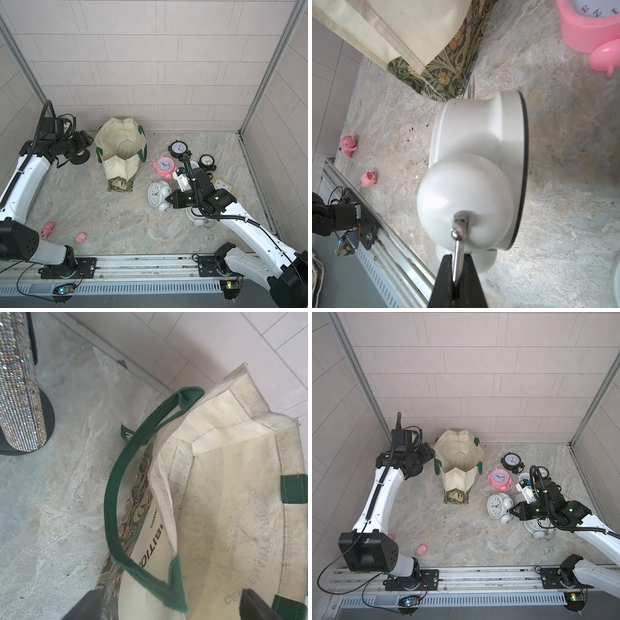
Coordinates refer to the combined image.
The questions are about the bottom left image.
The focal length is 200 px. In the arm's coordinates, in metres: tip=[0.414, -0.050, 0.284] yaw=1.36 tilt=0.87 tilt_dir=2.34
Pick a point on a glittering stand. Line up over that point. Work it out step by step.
Glittering stand: pixel (0, 369)
Spot straight below the gripper: (80, 547)
Gap right in the image ≈ -0.089 m
Gap up in the image ≈ 0.125 m
Image right, in the arm's axes = (cos(yaw), sin(yaw)) = (cos(1.36), sin(1.36)) = (0.209, 0.978)
Image up, in the arm's axes = (-sin(yaw), cos(yaw)) = (-0.978, 0.209)
Move = gap right × image right + gap up × image up = -0.089 × (0.209, 0.978) + 0.125 × (-0.978, 0.209) = (-0.141, -0.061) m
Goal = tip + move = (0.414, -0.050) + (-0.141, -0.061) = (0.273, -0.111) m
Length of the move = √((-0.141)² + (-0.061)²) = 0.154 m
Lined up before moving (within 0.02 m)? 0.154 ≥ 0.02, so no
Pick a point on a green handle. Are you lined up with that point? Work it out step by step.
Green handle: pixel (113, 490)
Spot straight below the gripper: (80, 547)
Gap right in the image ≈ 0.018 m
Gap up in the image ≈ 0.070 m
Image right, in the arm's axes = (cos(yaw), sin(yaw)) = (cos(1.36), sin(1.36)) = (0.209, 0.978)
Image up, in the arm's axes = (-sin(yaw), cos(yaw)) = (-0.978, 0.209)
Move = gap right × image right + gap up × image up = 0.018 × (0.209, 0.978) + 0.070 × (-0.978, 0.209) = (-0.065, 0.032) m
Goal = tip + move = (0.414, -0.050) + (-0.065, 0.032) = (0.349, -0.018) m
Length of the move = √((-0.065)² + 0.032²) = 0.072 m
Lined up (within 0.02 m)? 0.072 ≥ 0.02, so no
